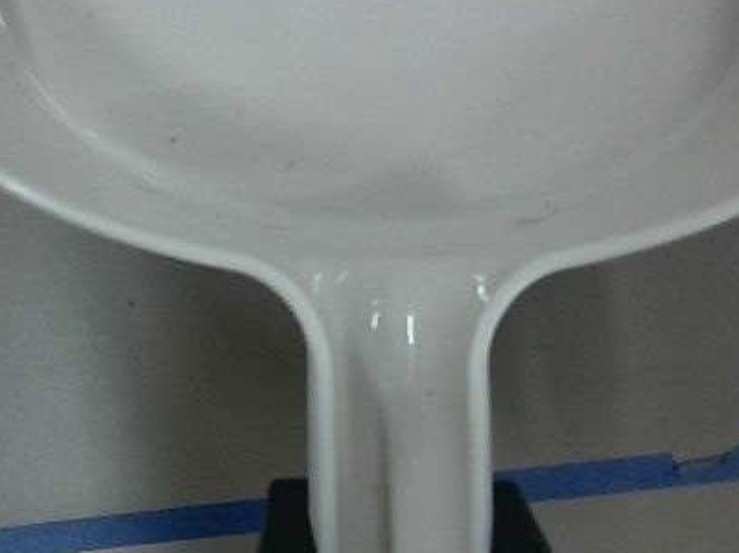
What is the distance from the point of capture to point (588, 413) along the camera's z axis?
235 mm

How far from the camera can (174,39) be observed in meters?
0.215

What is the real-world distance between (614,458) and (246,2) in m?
0.154

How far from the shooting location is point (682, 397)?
23.4 cm

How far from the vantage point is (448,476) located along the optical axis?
0.464ft

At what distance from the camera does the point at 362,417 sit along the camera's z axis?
147mm

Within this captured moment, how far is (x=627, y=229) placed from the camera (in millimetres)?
173

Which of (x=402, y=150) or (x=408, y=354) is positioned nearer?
(x=408, y=354)

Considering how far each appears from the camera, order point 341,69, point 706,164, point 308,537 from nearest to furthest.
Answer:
point 308,537, point 706,164, point 341,69

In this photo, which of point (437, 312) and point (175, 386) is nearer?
point (437, 312)

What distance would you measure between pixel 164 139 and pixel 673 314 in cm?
14.0

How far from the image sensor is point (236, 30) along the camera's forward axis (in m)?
0.215

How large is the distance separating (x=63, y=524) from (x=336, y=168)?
0.419 ft

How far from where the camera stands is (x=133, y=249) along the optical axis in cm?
23.1

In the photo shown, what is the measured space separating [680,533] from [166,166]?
0.559 ft

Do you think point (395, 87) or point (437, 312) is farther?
point (395, 87)

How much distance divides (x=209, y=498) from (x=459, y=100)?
12.7 centimetres

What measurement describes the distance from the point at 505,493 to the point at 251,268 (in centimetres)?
6.0

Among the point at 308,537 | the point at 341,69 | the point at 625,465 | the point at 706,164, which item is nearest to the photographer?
the point at 308,537

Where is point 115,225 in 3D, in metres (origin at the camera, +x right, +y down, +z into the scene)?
(-0.048, -0.010, 0.162)

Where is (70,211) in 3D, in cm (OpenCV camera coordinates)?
(-5.7, -1.2, 16.3)

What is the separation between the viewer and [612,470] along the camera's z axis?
23.7cm

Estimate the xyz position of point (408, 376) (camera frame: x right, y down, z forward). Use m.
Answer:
(0.007, 0.017, 0.148)
